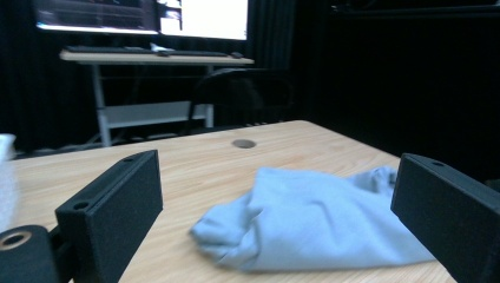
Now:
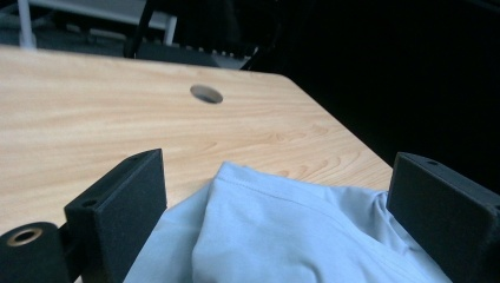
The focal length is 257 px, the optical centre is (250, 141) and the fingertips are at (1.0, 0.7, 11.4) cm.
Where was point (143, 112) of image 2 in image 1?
[205, 160]
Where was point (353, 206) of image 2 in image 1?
[360, 182]
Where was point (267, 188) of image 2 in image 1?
[291, 175]
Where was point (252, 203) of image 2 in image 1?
[281, 184]
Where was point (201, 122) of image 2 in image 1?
[243, 159]
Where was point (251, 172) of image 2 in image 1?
[280, 170]
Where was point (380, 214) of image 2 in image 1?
[377, 180]
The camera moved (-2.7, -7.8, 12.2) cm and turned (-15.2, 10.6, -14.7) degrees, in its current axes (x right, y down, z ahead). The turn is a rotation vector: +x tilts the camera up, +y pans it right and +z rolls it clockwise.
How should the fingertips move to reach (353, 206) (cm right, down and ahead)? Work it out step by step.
Match in image 1: (360, 182)
Lens distortion: small
With the camera's turn undone = (360, 182) rotated by (15.2, -10.6, 14.7) degrees = (302, 132)
Shift in y = 132 − 206 = -74 px
Pixels from centre = 132 − 141 = -9 px
Depth = (focal length × move down − pixels from centre × move ahead) ÷ shift = (257 × (-7.8) − (-9) × 12.2) ÷ (-74) = (-2004.6 − (-109.8)) ÷ (-74) = -1894.8 ÷ (-74) = 25.6 cm
Right of the camera = (x − centre x) × depth ÷ focal length = (353 − 250) × 25.6 ÷ 257 = 10.3 cm
Down from the camera = (y − centre y) × depth ÷ focal length = (206 − 141) × 25.6 ÷ 257 = 6.5 cm
From the fingertips = (right, down, depth) − fingertips = (10.3, 6.5, 25.6) − (1.0, 0.7, 11.4) = (9.3, 5.8, 14.2) cm
Between the fingers? no
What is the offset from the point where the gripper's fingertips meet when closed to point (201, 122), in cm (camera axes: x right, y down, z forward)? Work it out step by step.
Match in image 1: (243, 159)
Lens distortion: small
With the camera's turn undone = (243, 159) rotated by (15.2, -10.6, 14.7) degrees = (199, 82)
Shift in y = 82 − 122 = -40 px
Pixels from centre = 82 − 141 = -59 px
Depth = (focal length × move down − pixels from centre × move ahead) ÷ shift = (257 × (-7.8) − (-59) × 12.2) ÷ (-40) = (-2004.6 − (-719.8)) ÷ (-40) = -1284.8 ÷ (-40) = 32.1 cm
Right of the camera = (x − centre x) × depth ÷ focal length = (201 − 250) × 32.1 ÷ 257 = -6.1 cm
Down from the camera = (y − centre y) × depth ÷ focal length = (122 − 141) × 32.1 ÷ 257 = -2.4 cm
From the fingertips = (right, down, depth) − fingertips = (-6.1, -2.4, 32.1) − (1.0, 0.7, 11.4) = (-7.1, -3.1, 20.7) cm
Between the fingers? no
